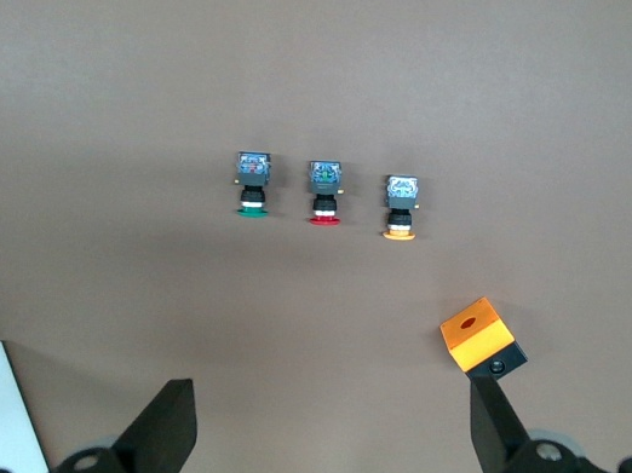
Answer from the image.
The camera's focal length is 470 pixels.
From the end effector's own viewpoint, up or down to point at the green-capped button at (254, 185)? up
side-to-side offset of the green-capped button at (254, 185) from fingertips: 11.6 centimetres to the left
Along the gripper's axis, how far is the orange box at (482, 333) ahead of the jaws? 36.6 centimetres
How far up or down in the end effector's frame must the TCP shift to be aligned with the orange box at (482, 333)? 12.1 centimetres down
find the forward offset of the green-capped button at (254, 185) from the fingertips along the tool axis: 40.9 centimetres
